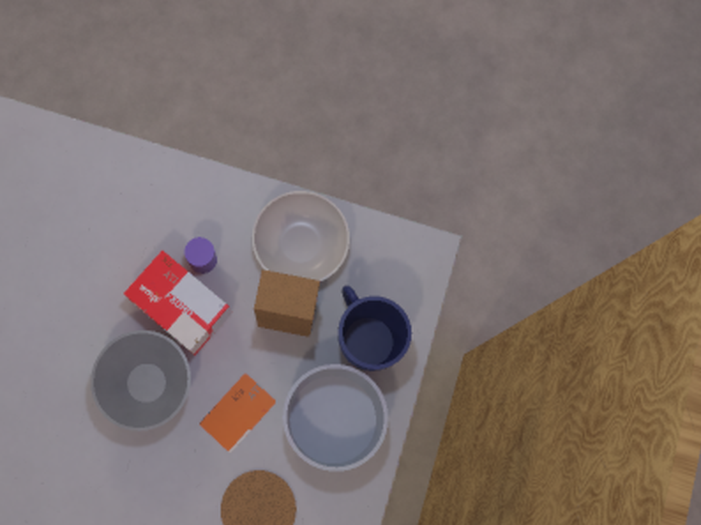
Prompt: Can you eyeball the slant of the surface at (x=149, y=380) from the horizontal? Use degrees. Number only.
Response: 0

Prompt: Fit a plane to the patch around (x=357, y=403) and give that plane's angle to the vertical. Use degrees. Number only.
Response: 89

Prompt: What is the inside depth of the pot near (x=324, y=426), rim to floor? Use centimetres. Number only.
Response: 6

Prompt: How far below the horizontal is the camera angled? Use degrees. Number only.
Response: 76

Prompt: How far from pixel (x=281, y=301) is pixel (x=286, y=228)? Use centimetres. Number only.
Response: 18

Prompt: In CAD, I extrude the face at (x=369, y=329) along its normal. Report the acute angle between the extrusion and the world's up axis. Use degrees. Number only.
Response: 1

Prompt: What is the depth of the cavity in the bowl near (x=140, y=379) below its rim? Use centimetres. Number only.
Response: 4

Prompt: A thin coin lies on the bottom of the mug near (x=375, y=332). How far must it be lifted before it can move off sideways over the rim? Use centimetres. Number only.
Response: 8

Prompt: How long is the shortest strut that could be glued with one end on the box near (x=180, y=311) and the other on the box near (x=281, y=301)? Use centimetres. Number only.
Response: 4

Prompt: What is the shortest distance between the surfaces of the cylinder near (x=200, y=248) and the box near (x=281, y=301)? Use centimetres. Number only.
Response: 7

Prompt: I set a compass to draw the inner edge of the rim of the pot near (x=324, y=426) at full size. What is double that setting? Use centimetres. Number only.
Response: 11

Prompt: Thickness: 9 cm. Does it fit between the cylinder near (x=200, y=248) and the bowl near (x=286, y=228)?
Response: nope

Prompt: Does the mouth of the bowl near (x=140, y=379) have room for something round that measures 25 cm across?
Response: nope

